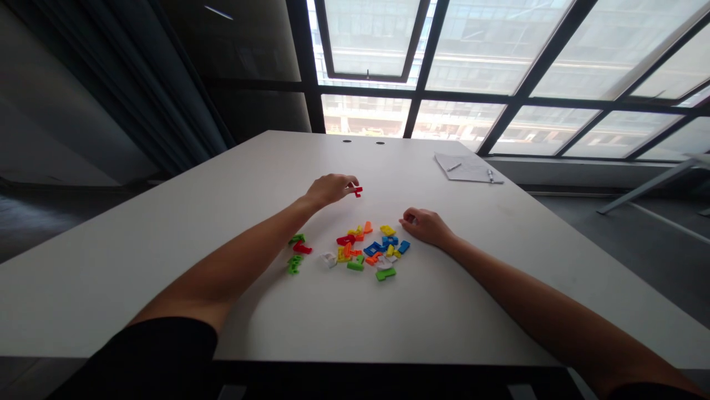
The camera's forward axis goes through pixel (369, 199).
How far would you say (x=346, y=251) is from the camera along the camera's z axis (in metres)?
0.35

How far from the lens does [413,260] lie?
1.184 ft

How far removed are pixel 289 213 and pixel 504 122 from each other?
202.5 centimetres

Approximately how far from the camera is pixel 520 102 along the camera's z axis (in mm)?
1416

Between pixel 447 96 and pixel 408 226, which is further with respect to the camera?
pixel 447 96

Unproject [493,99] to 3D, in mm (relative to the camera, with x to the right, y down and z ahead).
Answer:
(1013, -1089, 1417)

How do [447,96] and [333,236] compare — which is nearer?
[333,236]

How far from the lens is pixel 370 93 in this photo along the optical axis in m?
1.31

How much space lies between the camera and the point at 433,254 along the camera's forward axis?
1.220 ft

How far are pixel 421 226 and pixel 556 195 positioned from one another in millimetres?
2340

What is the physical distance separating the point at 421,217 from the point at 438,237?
0.07m

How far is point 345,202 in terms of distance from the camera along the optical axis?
49.4cm

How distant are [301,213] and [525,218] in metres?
0.62

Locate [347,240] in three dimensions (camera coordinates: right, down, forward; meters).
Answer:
(-0.049, 0.123, 0.394)

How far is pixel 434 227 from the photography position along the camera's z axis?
1.244 feet

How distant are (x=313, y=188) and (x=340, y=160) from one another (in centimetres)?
109.2

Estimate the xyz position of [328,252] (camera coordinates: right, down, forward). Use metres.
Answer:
(-0.083, 0.144, 0.358)

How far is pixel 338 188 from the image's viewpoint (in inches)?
15.46

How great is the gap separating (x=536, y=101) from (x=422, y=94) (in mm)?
999

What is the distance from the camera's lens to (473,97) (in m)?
1.39
